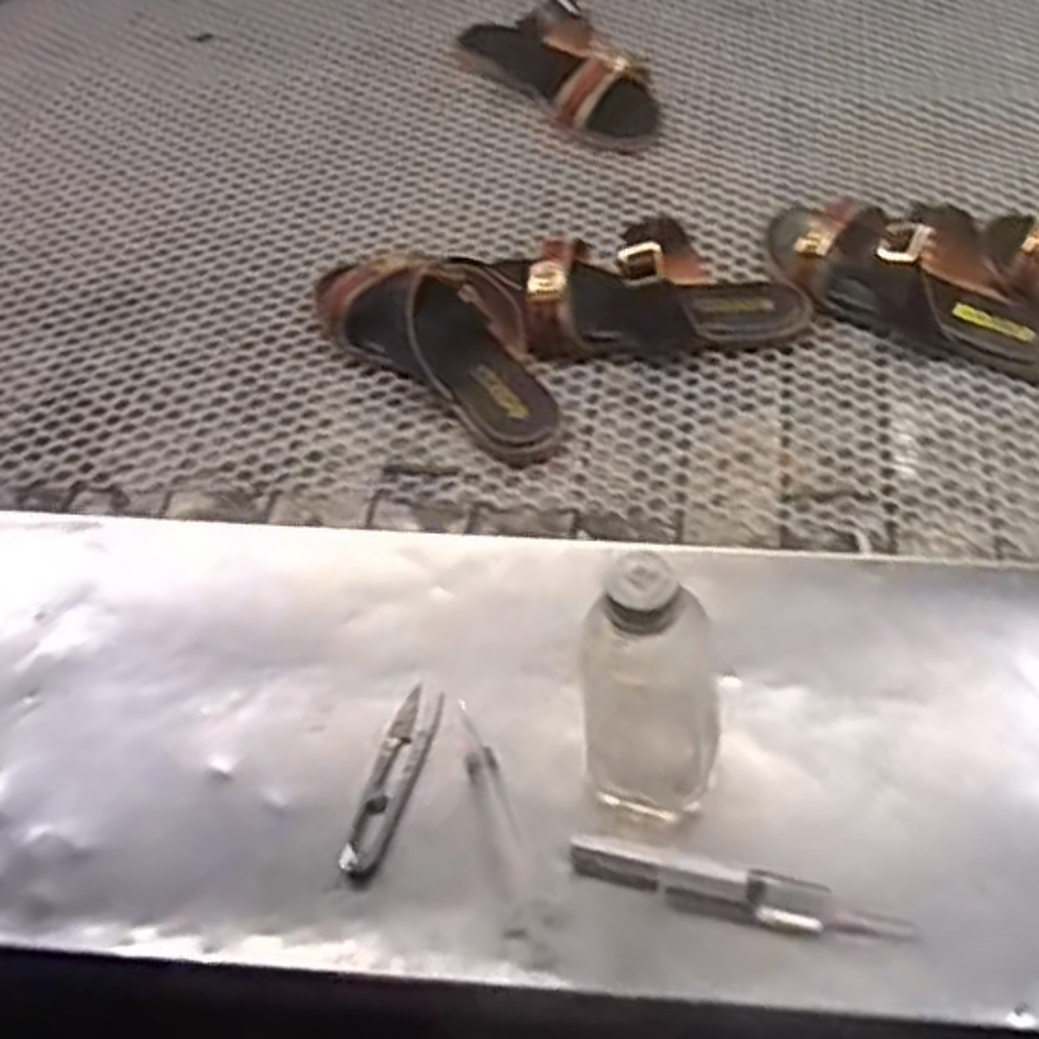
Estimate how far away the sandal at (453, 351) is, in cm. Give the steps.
Edges: (322, 275), (560, 441)
True span ≈ 20.2 cm
Span in the image = √((560 - 322)² + (441 - 275)²) = 290 px
Focal length ≈ 1110 px
Distance from the camera = focal length · true span / span in the image = 1110 · 20.2 / 290 = 77.3 cm
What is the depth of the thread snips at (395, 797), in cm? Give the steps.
Edges: (428, 692), (352, 883)
True span ≈ 10.6 cm
Span in the image = √((428 - 352)² + (883 - 692)²) = 206 px
Distance from the camera = focal length · true span / span in the image = 1110 · 10.6 / 206 = 57.1 cm
